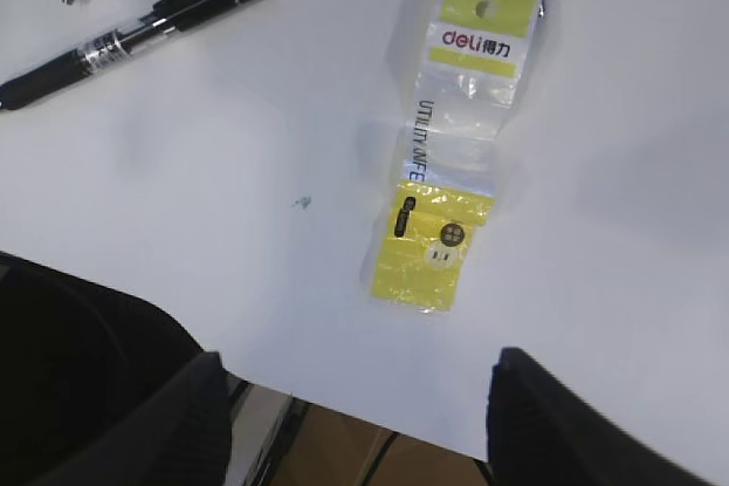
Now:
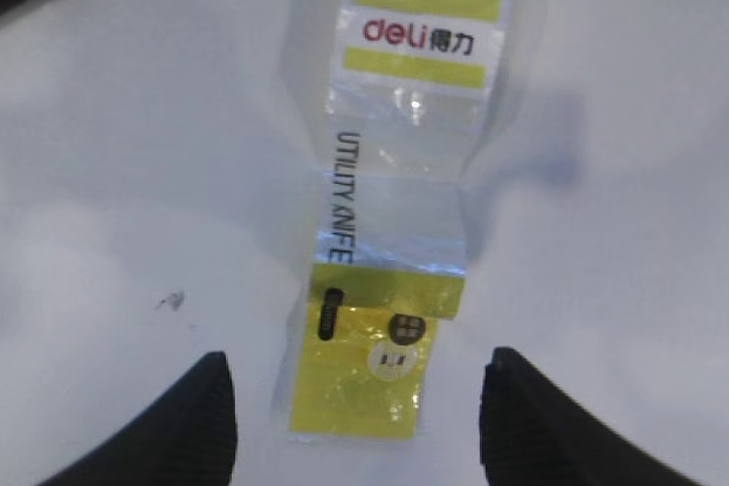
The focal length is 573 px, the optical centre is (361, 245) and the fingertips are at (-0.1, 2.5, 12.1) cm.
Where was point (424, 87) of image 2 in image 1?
[477, 75]
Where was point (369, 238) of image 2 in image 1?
[435, 169]
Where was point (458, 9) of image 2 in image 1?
[501, 28]
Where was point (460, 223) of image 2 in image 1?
[493, 165]
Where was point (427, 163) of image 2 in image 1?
[475, 125]
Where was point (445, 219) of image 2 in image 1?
[484, 162]
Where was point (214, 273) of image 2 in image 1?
[331, 187]
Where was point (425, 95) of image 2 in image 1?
[477, 80]
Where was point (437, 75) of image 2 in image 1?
[485, 68]
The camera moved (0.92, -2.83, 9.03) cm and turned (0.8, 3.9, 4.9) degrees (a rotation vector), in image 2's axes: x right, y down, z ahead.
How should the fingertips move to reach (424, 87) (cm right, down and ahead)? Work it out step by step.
Same point in image 1: (477, 75)
Lens distortion: small
With the camera's turn undone = (477, 75) rotated by (-0.8, -3.9, -4.9) degrees = (422, 78)
Parallax in y = 78 - 87 = -9 px, too small to triangulate
Depth ≈ 13.7 cm
Right of the camera = (x - centre x) · depth / focal length = (424 - 361) · 13.7 / 573 = 1.5 cm
Down from the camera = (y - centre y) · depth / focal length = (87 - 245) · 13.7 / 573 = -3.8 cm
Offset = (right, down, depth) - fingertips = (1.5, -3.8, 13.7) - (-0.1, 2.5, 12.1) = (1.6, -6.3, 1.6) cm
Would closing now pinch that exact spot? no
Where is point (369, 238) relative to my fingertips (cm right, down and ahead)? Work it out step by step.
Same point in image 1: (435, 169)
Lens distortion: small
With the camera's turn undone = (435, 169) rotated by (-0.8, -3.9, -4.9) degrees = (389, 173)
Parallax in y = 173 - 238 = -65 px
Pixels from centre = 173 - 245 = -72 px
Depth = (focal length · move down - pixels from centre · move ahead) / parallax = (573 · (-2.83) - (-72) · 9.03) / (-65) = (-1621.59 - (-650.16)) / (-65) = -971.43 / (-65) = 14.9 cm
Right of the camera = (x - centre x) · depth / focal length = (369 - 361) · 14.9 / 573 = 0.2 cm
Down from the camera = (y - centre y) · depth / focal length = (238 - 245) · 14.9 / 573 = -0.2 cm
Offset = (right, down, depth) - fingertips = (0.2, -0.2, 14.9) - (-0.1, 2.5, 12.1) = (0.3, -2.7, 2.8) cm
Would closing now pinch that exact spot? no
